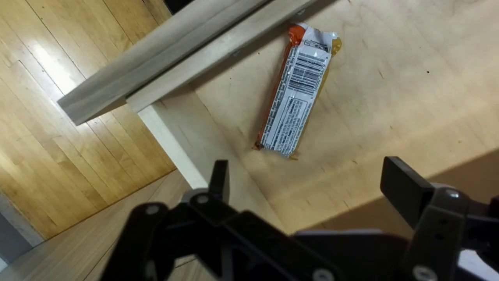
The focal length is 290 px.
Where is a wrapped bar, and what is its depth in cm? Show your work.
Pixel: (296, 89)
Edge pixels: (280, 153), (317, 29)
Apparent size = sqrt((317 - 280)^2 + (153 - 29)^2) = 129 px
Actual size: about 11.5 cm
Depth = focal length * actual size / apparent size = 290 * 11.5 / 129 = 25.9 cm
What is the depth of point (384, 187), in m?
0.159
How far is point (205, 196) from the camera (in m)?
0.118
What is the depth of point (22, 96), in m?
1.141
